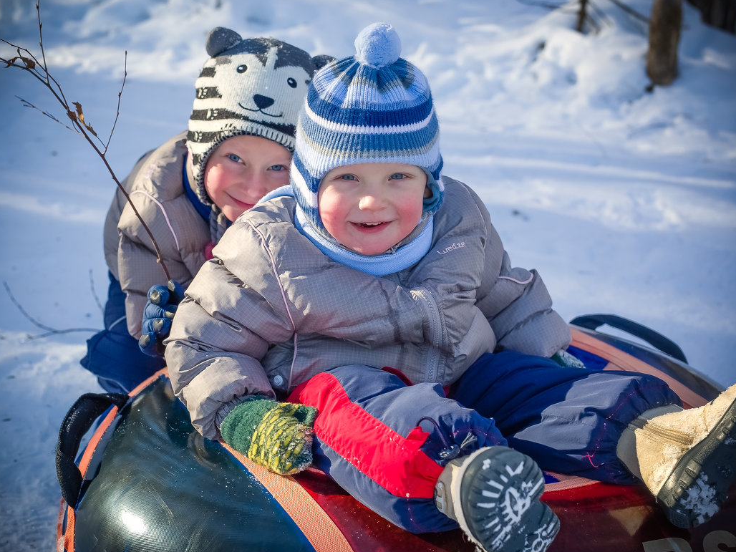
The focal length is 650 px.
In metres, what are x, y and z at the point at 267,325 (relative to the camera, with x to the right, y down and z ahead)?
(-0.24, 0.12, 1.58)

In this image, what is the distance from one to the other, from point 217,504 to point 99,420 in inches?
41.8

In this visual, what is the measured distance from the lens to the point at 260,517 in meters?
1.32

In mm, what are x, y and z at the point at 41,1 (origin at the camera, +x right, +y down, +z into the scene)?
(-3184, -2671, 6273)

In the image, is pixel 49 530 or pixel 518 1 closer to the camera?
pixel 49 530

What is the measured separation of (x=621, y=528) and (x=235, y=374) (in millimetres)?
875

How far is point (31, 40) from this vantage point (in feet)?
19.1

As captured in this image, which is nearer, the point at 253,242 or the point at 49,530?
the point at 253,242

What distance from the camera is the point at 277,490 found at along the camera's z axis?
1.37 meters

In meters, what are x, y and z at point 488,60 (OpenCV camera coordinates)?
(1.04, -1.86, 5.59)

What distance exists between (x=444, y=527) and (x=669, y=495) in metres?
0.43

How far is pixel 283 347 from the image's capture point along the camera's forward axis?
167 cm

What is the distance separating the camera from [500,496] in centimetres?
109

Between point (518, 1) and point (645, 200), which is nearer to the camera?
point (645, 200)

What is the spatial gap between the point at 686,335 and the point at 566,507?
1.98 meters

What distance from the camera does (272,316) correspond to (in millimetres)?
1581

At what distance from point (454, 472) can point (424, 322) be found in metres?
0.53

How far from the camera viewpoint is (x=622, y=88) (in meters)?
5.16

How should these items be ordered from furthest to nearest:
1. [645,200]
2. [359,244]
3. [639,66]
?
[639,66] → [645,200] → [359,244]

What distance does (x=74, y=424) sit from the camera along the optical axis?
5.46ft

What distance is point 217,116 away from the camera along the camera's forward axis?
2.00 meters

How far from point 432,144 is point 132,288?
3.61ft

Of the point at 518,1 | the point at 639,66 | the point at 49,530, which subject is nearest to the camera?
the point at 49,530
